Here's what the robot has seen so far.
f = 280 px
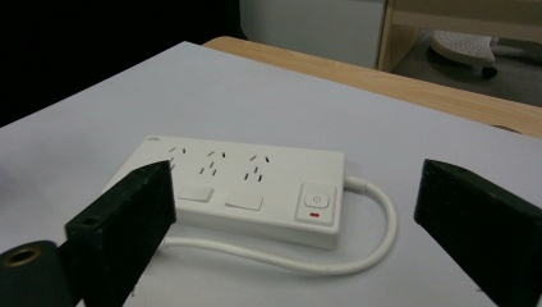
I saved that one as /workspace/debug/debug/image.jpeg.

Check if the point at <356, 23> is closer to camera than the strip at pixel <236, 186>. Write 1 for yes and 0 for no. 0
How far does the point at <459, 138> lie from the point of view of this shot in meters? ~0.288 metres.
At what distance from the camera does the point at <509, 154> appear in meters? ~0.267 metres.
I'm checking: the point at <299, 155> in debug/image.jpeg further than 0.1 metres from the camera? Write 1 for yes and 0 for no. 1
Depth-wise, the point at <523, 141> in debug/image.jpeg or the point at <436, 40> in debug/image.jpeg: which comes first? The point at <523, 141> in debug/image.jpeg.
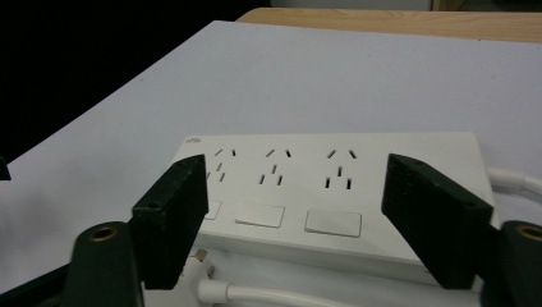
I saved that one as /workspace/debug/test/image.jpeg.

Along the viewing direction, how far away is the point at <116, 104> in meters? ~0.387 metres.
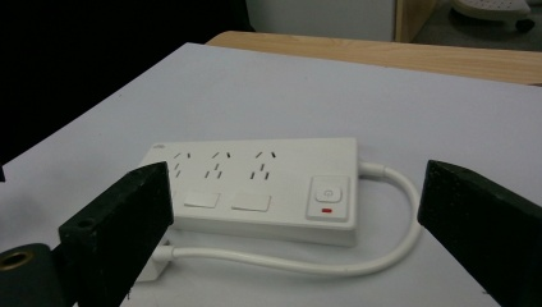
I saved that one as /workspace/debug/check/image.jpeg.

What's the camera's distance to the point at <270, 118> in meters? ~0.321 metres.
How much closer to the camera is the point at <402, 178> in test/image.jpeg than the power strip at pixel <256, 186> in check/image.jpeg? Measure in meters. 0.133 metres.
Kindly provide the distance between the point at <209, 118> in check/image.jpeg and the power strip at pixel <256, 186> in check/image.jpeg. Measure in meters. ~0.163 metres.
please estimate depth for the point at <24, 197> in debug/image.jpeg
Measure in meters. ~0.291 metres.
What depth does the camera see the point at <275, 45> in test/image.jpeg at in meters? ~0.368 metres.
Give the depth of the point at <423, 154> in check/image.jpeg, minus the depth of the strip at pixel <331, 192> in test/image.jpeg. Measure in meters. 0.069 metres.
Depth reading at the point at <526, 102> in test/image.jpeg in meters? ~0.197 metres.
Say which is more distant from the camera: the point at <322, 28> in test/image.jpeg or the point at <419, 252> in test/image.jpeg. The point at <322, 28> in test/image.jpeg.
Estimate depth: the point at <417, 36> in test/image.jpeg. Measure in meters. ~0.287 metres.
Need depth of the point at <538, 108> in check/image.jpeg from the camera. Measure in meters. ~0.236 metres.
